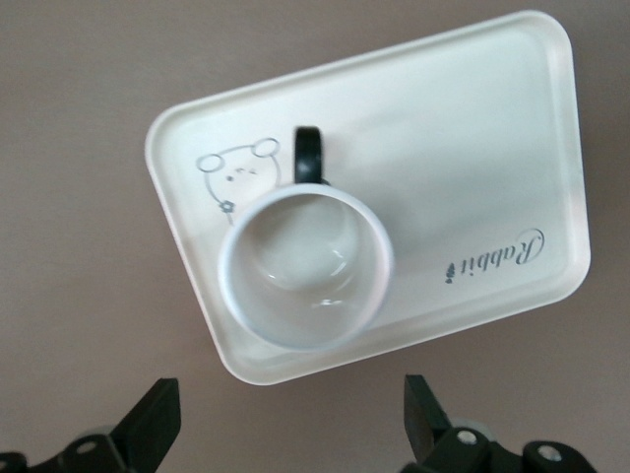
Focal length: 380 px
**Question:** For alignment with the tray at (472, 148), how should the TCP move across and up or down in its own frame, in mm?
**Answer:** You'd move 127mm to the right and 121mm up.

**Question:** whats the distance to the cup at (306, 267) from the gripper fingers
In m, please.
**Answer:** Close to 0.138m.

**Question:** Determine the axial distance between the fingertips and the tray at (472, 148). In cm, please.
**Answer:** 13.3cm ahead.

